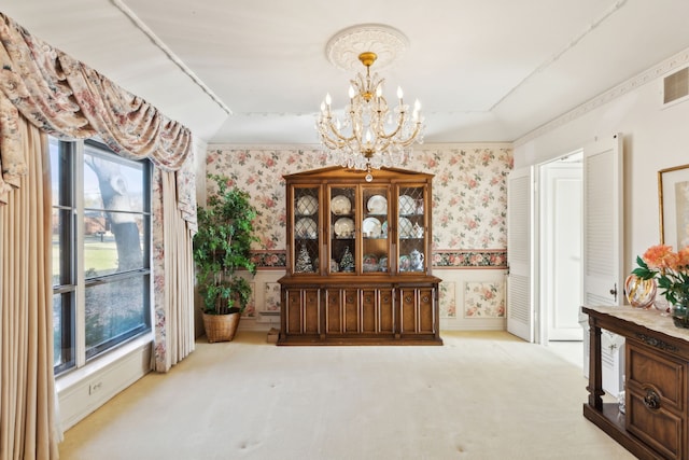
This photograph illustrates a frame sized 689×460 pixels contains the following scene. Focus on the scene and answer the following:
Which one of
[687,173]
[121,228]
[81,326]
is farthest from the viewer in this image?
[121,228]

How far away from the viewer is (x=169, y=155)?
3.45 meters

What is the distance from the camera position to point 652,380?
2123 mm

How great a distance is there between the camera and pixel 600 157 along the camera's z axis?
308 cm

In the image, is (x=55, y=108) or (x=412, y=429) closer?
(x=55, y=108)

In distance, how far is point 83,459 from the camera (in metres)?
2.17

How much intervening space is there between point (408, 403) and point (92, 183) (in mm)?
3050

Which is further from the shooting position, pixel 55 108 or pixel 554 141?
pixel 554 141

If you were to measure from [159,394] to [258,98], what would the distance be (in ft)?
9.37

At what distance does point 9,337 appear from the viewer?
1.93 metres

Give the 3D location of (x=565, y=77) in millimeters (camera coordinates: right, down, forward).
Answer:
(1852, -1280, 3102)

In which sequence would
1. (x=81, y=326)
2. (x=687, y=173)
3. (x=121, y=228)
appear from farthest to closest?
(x=121, y=228)
(x=81, y=326)
(x=687, y=173)

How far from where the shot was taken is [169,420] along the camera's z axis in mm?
2600

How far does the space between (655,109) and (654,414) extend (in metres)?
2.03

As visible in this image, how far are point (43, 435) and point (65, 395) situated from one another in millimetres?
449

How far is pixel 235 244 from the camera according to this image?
4434mm

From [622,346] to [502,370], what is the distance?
39.5 inches

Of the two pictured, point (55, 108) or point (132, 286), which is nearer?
point (55, 108)

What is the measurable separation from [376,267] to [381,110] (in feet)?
8.13

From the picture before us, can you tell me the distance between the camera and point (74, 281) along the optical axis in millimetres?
2760

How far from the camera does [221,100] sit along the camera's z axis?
384cm

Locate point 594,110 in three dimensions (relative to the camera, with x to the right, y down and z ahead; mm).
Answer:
(2204, -1052, 3262)

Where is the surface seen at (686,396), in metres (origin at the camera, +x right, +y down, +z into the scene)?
(1.76, 0.86, 1.90)
